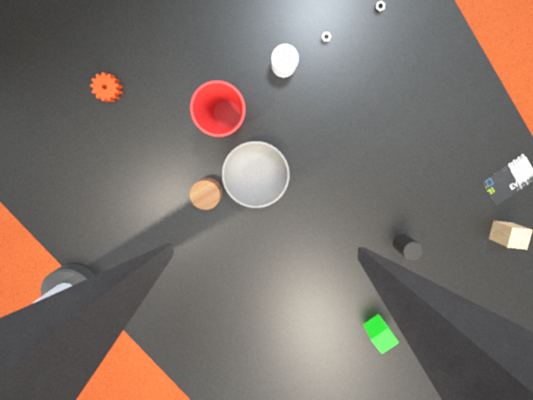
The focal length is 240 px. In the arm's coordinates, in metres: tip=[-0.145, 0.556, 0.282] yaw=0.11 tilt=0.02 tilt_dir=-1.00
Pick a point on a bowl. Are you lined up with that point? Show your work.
Bowl: at (256, 174)
Spot straight below the gripper: (266, 170)
Gap right in the picture ≈ -0.017 m
Gap up in the picture ≈ -0.007 m
Picture right, in the arm's axes = (cos(yaw), sin(yaw)) = (cos(0.11), sin(0.11)) = (0.994, 0.110)
Picture up, in the arm's axes = (-sin(yaw), cos(yaw)) = (-0.110, 0.994)
Move = gap right × picture right + gap up × picture up = -0.017 × (0.994, 0.110) + (-0.007) × (-0.110, 0.994) = (-0.016, -0.009) m
New position = tip + move = (-0.145, 0.556) + (-0.016, -0.009) = (-0.161, 0.547) m
Distance to move = √((-0.016)² + (-0.009)²) = 0.018 m
Lined up (within 0.02 m)? 0.018 < 0.02, so yes
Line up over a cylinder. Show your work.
Cylinder: at (205, 194)
Spot straight below the gripper: (266, 170)
Gap right in the picture ≈ -0.099 m
Gap up in the picture ≈ -0.039 m
Picture right, in the arm's axes = (cos(yaw), sin(yaw)) = (cos(0.11), sin(0.11)) = (0.994, 0.110)
Picture up, in the arm's axes = (-sin(yaw), cos(yaw)) = (-0.110, 0.994)
Move = gap right × picture right + gap up × picture up = -0.099 × (0.994, 0.110) + (-0.039) × (-0.110, 0.994) = (-0.094, -0.050) m
New position = tip + move = (-0.145, 0.556) + (-0.094, -0.050) = (-0.239, 0.506) m
Distance to move = √((-0.094)² + (-0.050)²) = 0.106 m
Already lined up (within 0.02 m)? 0.106 ≥ 0.02, so no
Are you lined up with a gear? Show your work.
Gear: at (102, 87)
Spot straight below the gripper: (266, 170)
Gap right in the picture ≈ -0.262 m
Gap up in the picture ≈ 0.127 m
Picture right, in the arm's axes = (cos(yaw), sin(yaw)) = (cos(0.11), sin(0.11)) = (0.994, 0.110)
Picture up, in the arm's axes = (-sin(yaw), cos(yaw)) = (-0.110, 0.994)
Move = gap right × picture right + gap up × picture up = -0.262 × (0.994, 0.110) + 0.127 × (-0.110, 0.994) = (-0.274, 0.097) m
New position = tip + move = (-0.145, 0.556) + (-0.274, 0.097) = (-0.419, 0.653) m
Distance to move = √((-0.274)² + 0.097²) = 0.291 m
Lined up (within 0.02 m)? 0.291 ≥ 0.02, so no
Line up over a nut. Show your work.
Nut: at (326, 40)
Spot straight below the gripper: (266, 170)
Gap right in the picture ≈ 0.092 m
Gap up in the picture ≈ 0.210 m
Picture right, in the arm's axes = (cos(yaw), sin(yaw)) = (cos(0.11), sin(0.11)) = (0.994, 0.110)
Picture up, in the arm's axes = (-sin(yaw), cos(yaw)) = (-0.110, 0.994)
Move = gap right × picture right + gap up × picture up = 0.092 × (0.994, 0.110) + 0.210 × (-0.110, 0.994) = (0.068, 0.219) m
New position = tip + move = (-0.145, 0.556) + (0.068, 0.219) = (-0.077, 0.775) m
Distance to move = √(0.068² + 0.219²) = 0.229 m
Already lined up (within 0.02 m)? 0.229 ≥ 0.02, so no
